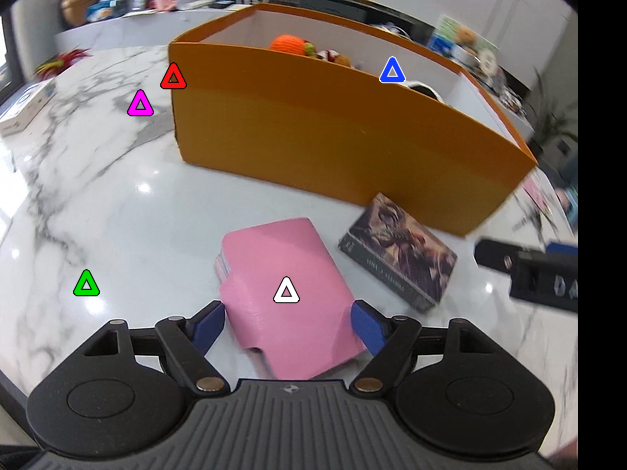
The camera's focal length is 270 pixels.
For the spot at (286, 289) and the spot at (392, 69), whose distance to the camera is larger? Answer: The spot at (392, 69).
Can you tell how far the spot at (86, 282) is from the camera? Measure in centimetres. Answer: Roughly 15.3 cm.
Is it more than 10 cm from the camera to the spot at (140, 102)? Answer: Yes.
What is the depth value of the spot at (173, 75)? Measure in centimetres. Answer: Roughly 15.0 cm.
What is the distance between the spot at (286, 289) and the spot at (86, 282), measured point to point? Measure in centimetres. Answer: Roughly 14.5 cm.
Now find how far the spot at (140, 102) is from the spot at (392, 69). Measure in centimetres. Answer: Roughly 33.2 cm.
